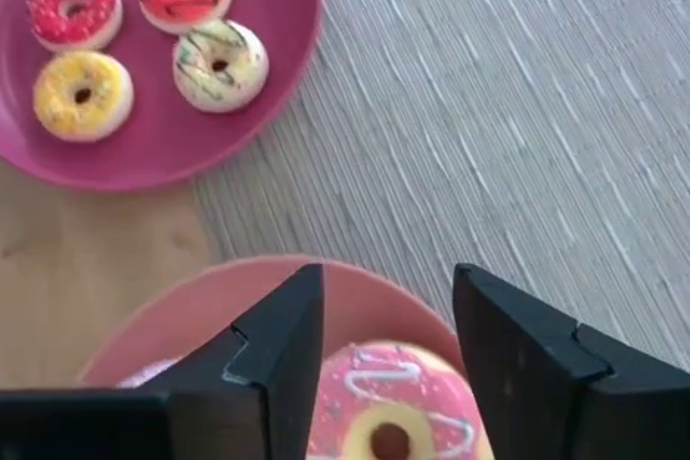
Where's the lighter plate at <202, 313> relative to you, gripper frame, all three ways? Shift 3.1 in left, 2.5 in down and 3.5 in forward.
Are the gripper fingertips closer than 8 in to the pink-iced donut at <391, 425>? Yes
